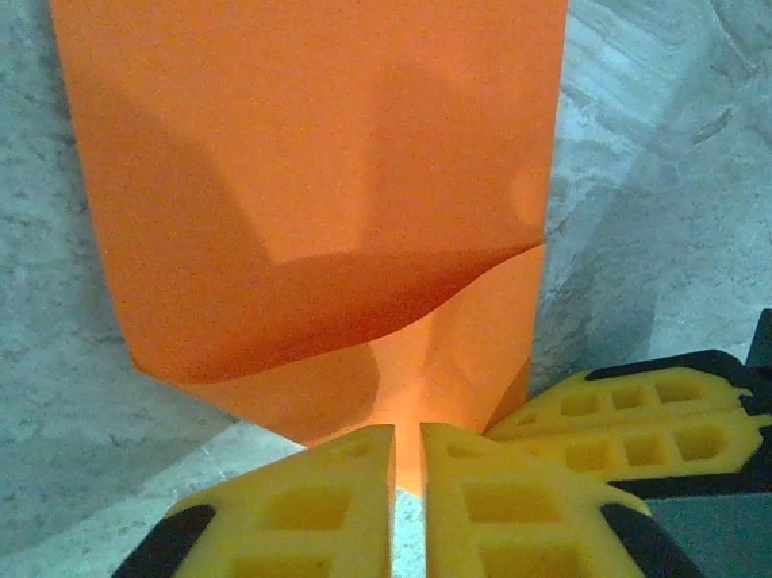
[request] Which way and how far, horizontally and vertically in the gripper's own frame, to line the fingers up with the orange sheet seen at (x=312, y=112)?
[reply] Left: 1.6 cm / up: 5.5 cm
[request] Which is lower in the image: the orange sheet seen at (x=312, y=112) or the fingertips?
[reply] The fingertips
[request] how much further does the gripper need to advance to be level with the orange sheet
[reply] ~2.1 cm
